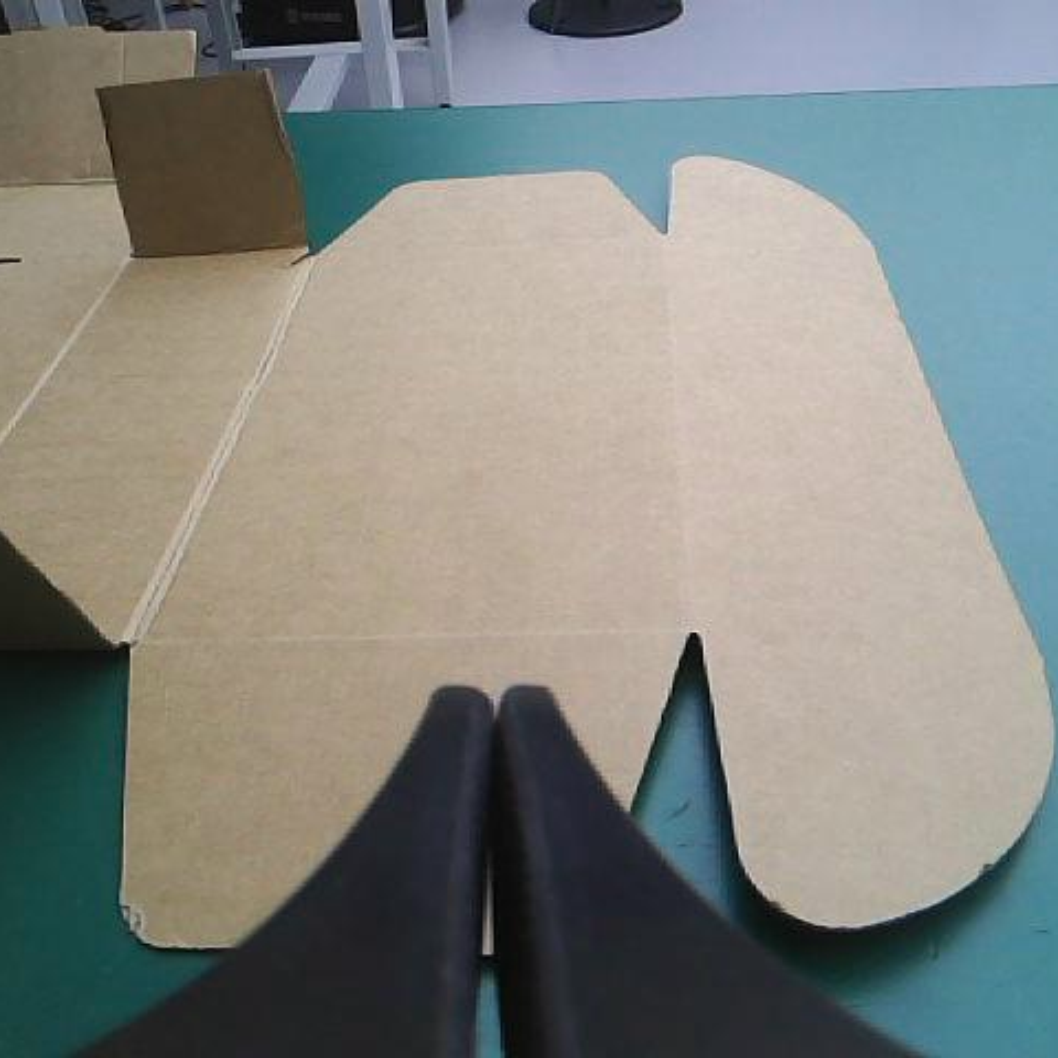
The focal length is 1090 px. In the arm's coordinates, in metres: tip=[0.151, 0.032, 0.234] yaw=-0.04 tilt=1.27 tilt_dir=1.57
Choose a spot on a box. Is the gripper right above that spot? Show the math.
Box: at (483, 441)
Going straight down, the gripper lands: below the image
Offset right in the image ≈ -0.017 m
Offset up in the image ≈ 0.275 m
Image right, in the arm's axes = (cos(yaw), sin(yaw)) = (cos(-0.04), sin(-0.04)) = (0.999, -0.040)
Image up, in the arm's axes = (-sin(yaw), cos(yaw)) = (0.040, 0.999)
Move = offset right × image right + offset up × image up = -0.017 × (0.999, -0.040) + 0.275 × (0.040, 0.999) = (-0.006, 0.275) m
Target = tip + move = (0.151, 0.032) + (-0.006, 0.275) = (0.145, 0.307) m
Length of the move = √((-0.006)² + 0.275²) = 0.275 m
Lined up (within 0.02 m)? 0.275 ≥ 0.02, so no
